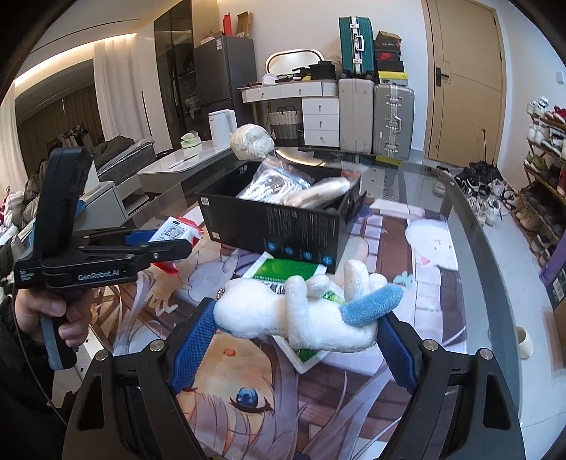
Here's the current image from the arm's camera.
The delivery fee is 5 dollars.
Say the depth of the spot at 273,122. Tell me briefly. Answer: Its depth is about 2.01 metres.
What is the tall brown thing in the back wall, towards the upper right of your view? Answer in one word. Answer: Door
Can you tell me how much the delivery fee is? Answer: The delivery fee is 5 dollars.
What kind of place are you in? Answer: I'm in a cluttered indoor room with a glass-topped table in front of me.
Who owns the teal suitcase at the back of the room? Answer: I can't tell from the photo.
